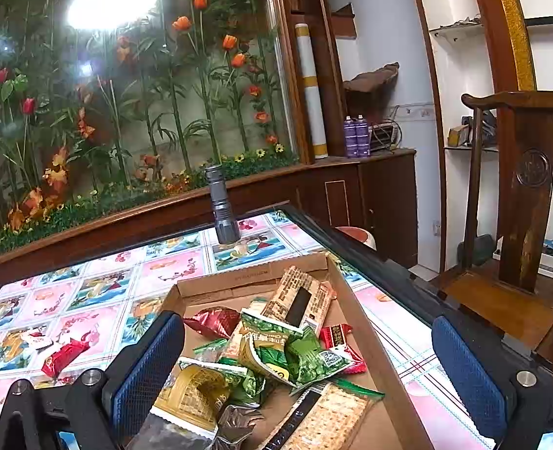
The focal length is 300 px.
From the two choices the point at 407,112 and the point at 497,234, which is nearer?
the point at 497,234

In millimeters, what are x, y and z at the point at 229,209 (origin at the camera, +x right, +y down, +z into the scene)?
(-91, -30, 578)

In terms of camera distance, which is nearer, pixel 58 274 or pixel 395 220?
pixel 58 274

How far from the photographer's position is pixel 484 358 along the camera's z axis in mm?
62

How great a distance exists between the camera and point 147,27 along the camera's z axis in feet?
3.620

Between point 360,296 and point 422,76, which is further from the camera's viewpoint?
point 422,76

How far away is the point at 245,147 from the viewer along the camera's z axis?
1470 millimetres

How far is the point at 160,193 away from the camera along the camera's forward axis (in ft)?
4.347

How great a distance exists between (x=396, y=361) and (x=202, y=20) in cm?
156.5

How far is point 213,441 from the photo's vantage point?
0.448 feet

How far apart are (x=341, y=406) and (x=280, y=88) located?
1516mm

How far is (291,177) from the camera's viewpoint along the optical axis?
1481 mm

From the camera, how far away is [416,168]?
1.551 meters

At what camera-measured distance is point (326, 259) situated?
0.365m

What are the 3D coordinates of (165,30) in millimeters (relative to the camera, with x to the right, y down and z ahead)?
(-557, -916, 1145)

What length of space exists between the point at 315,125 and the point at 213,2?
34.81 inches

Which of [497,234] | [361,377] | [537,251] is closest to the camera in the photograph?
[361,377]

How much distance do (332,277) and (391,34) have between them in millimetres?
1640

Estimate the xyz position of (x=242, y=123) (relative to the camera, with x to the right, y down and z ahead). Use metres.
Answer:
(-0.176, -0.507, 1.443)

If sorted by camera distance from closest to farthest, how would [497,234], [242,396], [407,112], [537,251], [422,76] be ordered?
1. [242,396]
2. [537,251]
3. [497,234]
4. [422,76]
5. [407,112]

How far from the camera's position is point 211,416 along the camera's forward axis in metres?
0.148

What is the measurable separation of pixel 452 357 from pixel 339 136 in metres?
1.594

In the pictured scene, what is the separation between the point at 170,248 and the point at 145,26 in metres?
1.176
